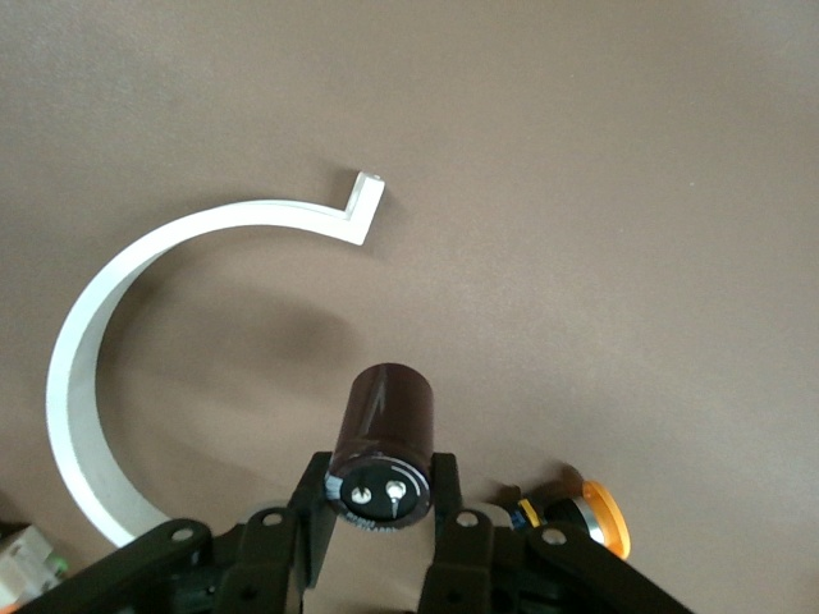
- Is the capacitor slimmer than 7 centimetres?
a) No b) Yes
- b
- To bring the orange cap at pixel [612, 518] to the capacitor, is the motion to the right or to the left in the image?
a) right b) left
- b
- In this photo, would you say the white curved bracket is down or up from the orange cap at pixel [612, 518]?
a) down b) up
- b
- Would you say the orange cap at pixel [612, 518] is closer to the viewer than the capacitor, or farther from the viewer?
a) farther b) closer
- a
